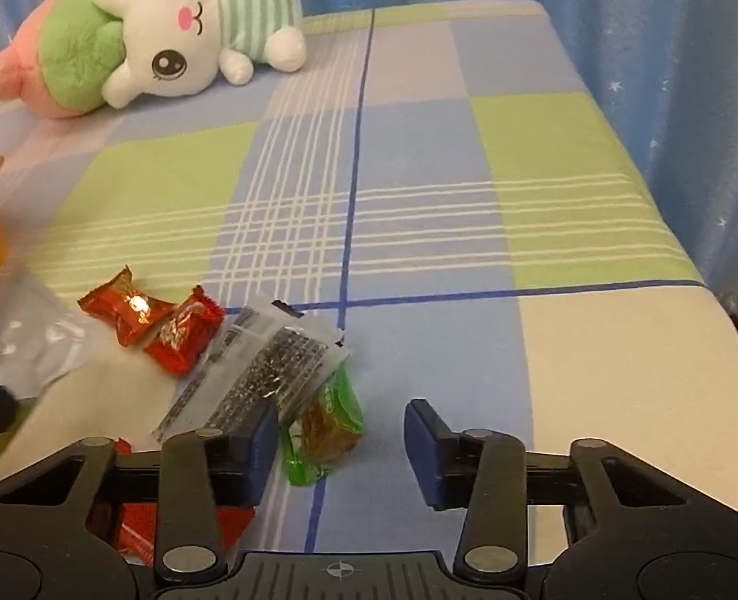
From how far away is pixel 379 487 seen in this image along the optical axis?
16.9 centimetres

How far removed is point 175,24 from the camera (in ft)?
1.14

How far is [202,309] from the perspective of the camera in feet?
0.71

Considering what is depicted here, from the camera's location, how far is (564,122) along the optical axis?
29.0 cm

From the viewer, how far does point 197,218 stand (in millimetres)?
281

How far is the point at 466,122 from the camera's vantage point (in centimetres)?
30.2

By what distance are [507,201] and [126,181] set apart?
253 mm

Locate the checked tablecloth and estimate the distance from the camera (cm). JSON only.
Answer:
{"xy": [479, 197], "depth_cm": 25.4}

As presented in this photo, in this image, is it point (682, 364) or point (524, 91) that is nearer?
point (682, 364)

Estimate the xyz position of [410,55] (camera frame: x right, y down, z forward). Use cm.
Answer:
(3.6, -19.6, 38.1)

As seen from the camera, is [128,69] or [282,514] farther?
[128,69]

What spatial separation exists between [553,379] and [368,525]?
0.09 metres

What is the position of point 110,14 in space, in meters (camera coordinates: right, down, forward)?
(-0.228, -0.255, 0.366)

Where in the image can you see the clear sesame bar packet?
(264, 366)

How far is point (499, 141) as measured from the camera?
28.3 cm

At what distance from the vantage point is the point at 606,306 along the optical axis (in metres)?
0.20

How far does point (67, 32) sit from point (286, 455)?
0.41m

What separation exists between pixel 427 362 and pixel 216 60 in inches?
12.87

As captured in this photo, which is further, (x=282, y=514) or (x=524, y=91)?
(x=524, y=91)
